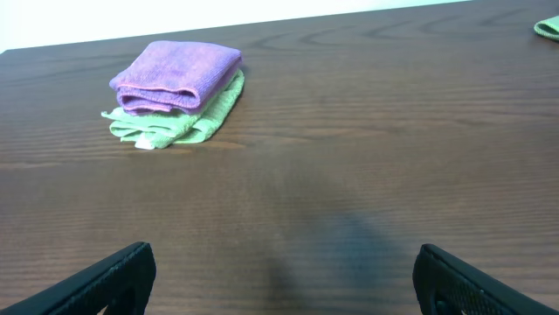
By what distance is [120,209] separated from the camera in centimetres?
27.2

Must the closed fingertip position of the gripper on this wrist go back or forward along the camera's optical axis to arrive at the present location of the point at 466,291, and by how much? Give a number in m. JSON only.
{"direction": "back", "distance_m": 0.027}

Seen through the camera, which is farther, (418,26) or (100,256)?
(418,26)

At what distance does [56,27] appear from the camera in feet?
1.829

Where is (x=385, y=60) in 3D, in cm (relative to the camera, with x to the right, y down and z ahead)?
(15.4, -14.4, 41.8)

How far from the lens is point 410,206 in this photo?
248 millimetres

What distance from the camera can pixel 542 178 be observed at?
0.256 m

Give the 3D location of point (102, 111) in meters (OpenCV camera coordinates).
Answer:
(-0.247, -0.064, 0.390)

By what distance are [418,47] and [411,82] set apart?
0.102m

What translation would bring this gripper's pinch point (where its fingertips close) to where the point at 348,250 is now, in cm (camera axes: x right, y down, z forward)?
(5.5, 4.0, 13.1)

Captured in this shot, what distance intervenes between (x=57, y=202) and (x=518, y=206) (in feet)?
1.419

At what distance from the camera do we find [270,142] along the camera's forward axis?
31.9 centimetres

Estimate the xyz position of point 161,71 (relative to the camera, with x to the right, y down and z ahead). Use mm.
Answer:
(-133, -96, 312)

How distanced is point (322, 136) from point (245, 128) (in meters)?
0.092

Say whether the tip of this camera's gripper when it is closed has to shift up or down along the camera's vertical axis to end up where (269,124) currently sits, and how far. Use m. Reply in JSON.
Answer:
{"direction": "up", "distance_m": 0.073}

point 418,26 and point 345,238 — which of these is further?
point 418,26

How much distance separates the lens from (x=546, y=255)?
0.690 ft

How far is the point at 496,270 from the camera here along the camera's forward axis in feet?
0.675

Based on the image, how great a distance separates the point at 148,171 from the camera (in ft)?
1.001

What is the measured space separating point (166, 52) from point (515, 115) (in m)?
0.417

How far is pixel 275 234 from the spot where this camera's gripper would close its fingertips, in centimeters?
15.0

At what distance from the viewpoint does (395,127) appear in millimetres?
319

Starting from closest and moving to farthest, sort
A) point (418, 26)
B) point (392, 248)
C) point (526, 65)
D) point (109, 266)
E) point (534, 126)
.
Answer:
point (109, 266) → point (392, 248) → point (534, 126) → point (526, 65) → point (418, 26)

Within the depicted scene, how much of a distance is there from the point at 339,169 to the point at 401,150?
7.0 cm

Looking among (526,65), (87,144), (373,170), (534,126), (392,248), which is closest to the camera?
(392,248)

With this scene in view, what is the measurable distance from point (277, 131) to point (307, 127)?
35 mm

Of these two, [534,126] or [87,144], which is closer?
[534,126]
